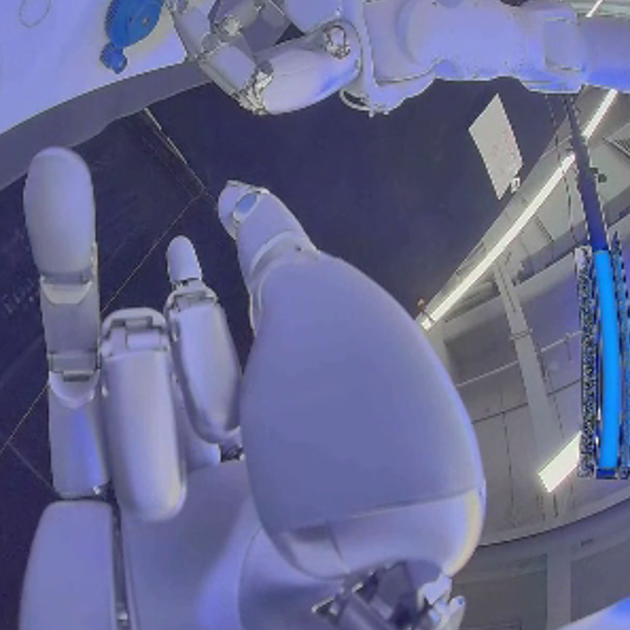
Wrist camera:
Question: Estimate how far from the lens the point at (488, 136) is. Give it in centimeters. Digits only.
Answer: 100.9

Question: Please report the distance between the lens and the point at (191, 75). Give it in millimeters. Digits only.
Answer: 375

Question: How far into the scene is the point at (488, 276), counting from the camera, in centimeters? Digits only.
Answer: 304.4

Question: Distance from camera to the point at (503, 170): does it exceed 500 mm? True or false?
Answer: True

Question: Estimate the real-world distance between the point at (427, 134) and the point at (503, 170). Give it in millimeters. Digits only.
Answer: 412

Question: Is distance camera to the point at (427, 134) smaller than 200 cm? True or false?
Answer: True

